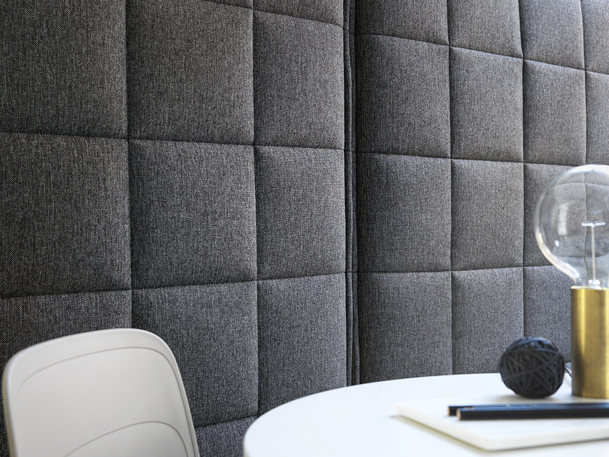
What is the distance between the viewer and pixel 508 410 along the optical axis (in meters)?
0.76

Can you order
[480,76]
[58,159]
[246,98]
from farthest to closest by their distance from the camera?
[480,76], [246,98], [58,159]

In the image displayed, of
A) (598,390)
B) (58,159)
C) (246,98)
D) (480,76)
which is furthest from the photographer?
(480,76)

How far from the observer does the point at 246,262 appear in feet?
4.89

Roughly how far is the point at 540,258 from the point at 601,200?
4.05 feet

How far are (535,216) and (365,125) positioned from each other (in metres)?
0.84

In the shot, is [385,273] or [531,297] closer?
[385,273]

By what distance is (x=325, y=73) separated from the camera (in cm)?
162

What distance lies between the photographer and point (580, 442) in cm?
71

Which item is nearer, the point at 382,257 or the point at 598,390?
the point at 598,390

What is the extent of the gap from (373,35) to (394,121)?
252 mm

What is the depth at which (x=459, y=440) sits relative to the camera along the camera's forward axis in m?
0.72

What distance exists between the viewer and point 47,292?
1259 mm

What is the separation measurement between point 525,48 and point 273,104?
1.00 m

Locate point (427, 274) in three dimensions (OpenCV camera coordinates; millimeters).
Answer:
(364, 136, 1777)

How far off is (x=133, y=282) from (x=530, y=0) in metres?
1.61

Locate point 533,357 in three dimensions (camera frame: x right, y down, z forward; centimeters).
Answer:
(31, 18, 82)

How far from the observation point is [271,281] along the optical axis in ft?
5.05

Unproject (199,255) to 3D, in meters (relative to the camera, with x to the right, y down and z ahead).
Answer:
(-0.25, 0.06, 1.42)

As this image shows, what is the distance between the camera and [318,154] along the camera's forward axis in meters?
1.61

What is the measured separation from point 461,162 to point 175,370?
1.16 metres

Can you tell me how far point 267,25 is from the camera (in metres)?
1.54

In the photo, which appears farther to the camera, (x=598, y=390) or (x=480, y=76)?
(x=480, y=76)
